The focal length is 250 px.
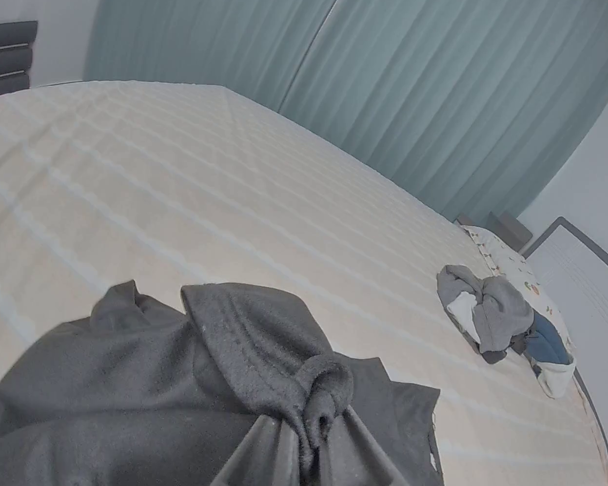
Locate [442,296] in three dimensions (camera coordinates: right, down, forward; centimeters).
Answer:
(29.2, 10.9, 48.3)

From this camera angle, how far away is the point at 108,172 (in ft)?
0.99

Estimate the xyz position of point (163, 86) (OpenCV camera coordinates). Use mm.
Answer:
(-492, -560, 752)

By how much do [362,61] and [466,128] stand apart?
696mm

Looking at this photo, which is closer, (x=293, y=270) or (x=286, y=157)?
(x=293, y=270)

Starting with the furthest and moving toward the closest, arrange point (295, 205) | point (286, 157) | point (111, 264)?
1. point (286, 157)
2. point (295, 205)
3. point (111, 264)

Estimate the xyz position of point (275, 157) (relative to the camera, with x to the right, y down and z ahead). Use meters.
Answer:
(-0.074, -0.222, 0.639)

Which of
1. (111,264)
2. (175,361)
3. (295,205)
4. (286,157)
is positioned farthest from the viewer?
(286,157)

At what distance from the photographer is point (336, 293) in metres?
0.34

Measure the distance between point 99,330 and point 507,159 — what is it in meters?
1.89

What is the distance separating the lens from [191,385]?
0.434 ft

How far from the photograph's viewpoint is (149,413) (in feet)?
0.38

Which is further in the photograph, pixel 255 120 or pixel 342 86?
pixel 342 86

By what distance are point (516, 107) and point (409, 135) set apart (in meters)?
0.69

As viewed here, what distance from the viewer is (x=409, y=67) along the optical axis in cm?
116.2

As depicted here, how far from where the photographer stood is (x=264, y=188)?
0.47 m

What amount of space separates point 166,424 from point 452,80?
1.69 m

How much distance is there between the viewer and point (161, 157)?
1.285ft

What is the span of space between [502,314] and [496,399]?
15.6 cm

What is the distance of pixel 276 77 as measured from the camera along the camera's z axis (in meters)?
1.31

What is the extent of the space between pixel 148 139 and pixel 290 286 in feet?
1.27

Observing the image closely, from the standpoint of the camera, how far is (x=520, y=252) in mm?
1246

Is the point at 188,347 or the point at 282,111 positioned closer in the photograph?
the point at 188,347
